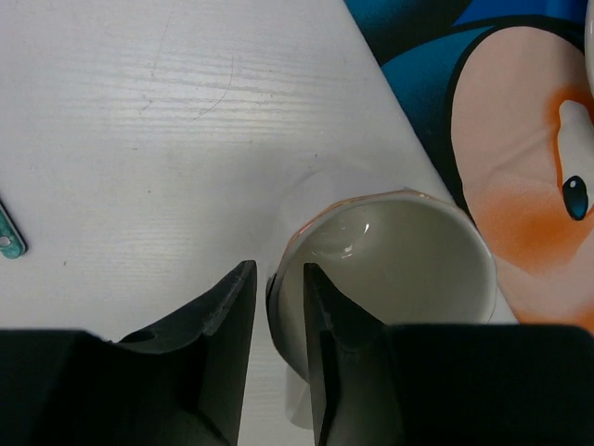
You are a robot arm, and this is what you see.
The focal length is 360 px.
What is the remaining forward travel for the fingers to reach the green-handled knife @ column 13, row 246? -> 45 millimeters.
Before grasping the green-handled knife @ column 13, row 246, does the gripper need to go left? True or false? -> True.
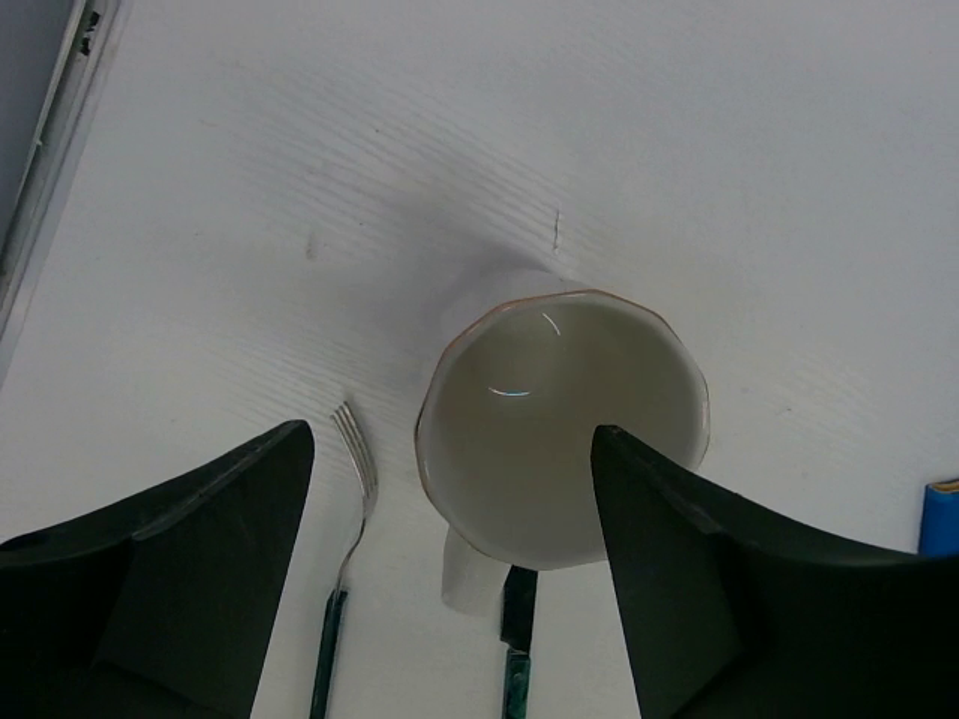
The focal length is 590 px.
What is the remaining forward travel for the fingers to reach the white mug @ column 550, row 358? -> 93 millimeters.
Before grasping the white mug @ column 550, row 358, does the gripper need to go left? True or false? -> False.
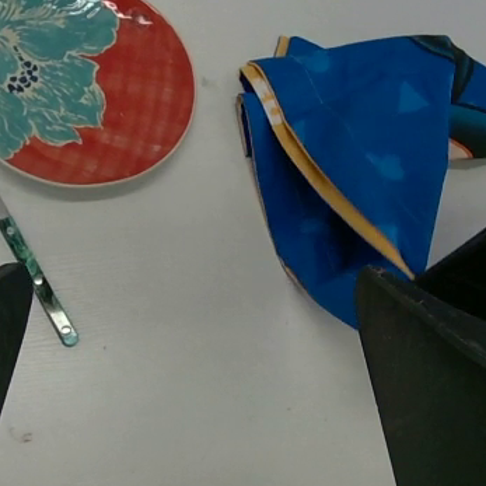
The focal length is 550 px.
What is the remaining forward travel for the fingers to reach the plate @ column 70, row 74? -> 326 millimeters.
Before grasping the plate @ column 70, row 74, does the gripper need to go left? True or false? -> True.
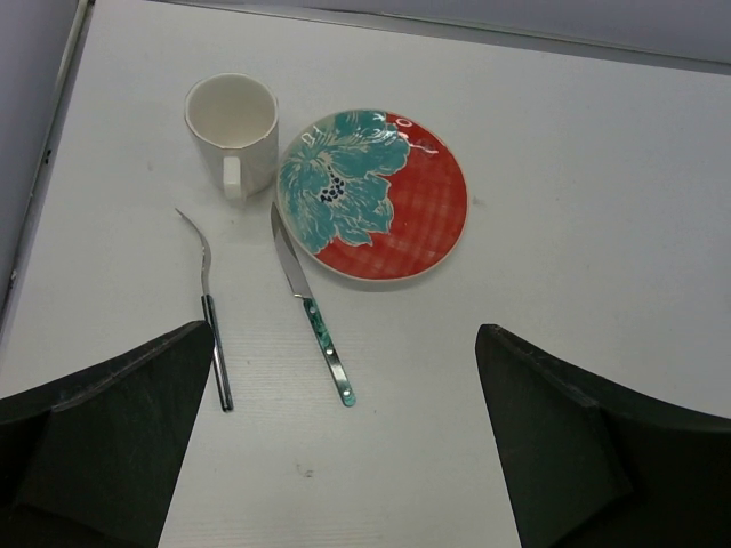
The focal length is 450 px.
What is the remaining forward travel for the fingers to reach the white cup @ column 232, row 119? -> 318 millimeters.
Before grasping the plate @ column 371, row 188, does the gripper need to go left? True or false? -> False.
